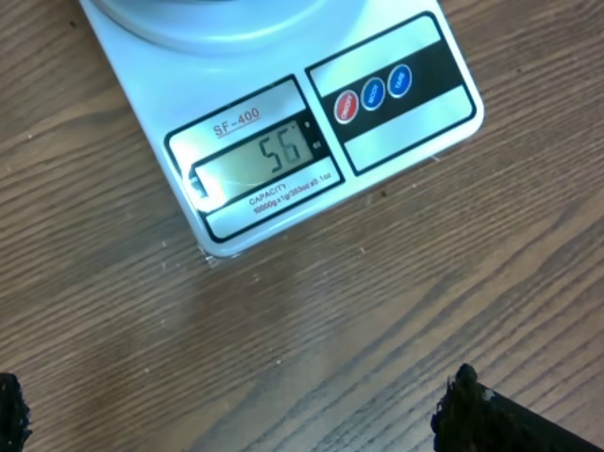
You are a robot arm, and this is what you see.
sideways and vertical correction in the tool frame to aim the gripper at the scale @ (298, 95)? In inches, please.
Right by 1 in, up by 2 in
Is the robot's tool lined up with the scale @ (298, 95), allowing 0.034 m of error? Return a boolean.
False
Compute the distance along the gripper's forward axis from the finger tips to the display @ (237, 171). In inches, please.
5 in
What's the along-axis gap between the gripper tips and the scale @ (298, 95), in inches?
6 in
